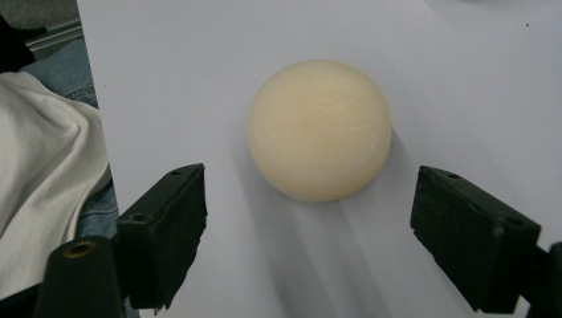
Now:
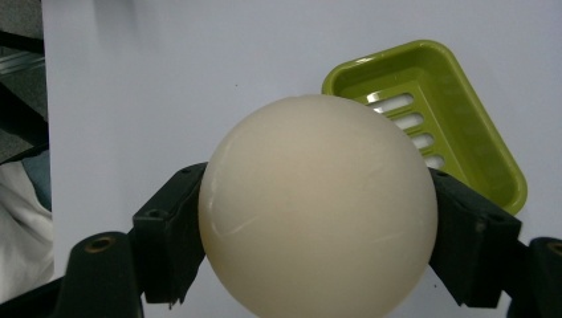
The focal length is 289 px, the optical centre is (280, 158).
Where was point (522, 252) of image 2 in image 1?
on the gripper
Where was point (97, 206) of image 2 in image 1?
[132, 17]
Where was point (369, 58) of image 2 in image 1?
out of view
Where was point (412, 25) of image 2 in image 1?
out of view
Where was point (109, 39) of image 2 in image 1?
out of view
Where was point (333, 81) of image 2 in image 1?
out of view
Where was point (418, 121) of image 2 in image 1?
out of view
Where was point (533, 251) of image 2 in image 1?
on the gripper
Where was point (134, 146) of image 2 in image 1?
out of view
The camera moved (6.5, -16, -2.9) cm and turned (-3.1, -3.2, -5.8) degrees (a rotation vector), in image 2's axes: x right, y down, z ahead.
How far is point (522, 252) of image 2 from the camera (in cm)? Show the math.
Match in image 1: it moves with the camera, so can't triangulate
Depth ≈ 6.4 cm
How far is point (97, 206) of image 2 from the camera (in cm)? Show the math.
Match in image 1: (132, 17)
Lens distortion: small
Without the rotation = (132, 17) rotated by (3.1, 3.2, 5.8) degrees = (163, -13)
Parallax in y = -13 - 206 = -219 px
Pixels from centre = -13 - 158 = -171 px
Depth = (focal length · move down - pixels from centre · move ahead) / parallax = (289 · (-16) - (-171) · (-2.9)) / (-219) = (-4624 - 495.9) / (-219) = -5119.9 / (-219) = 23.4 cm
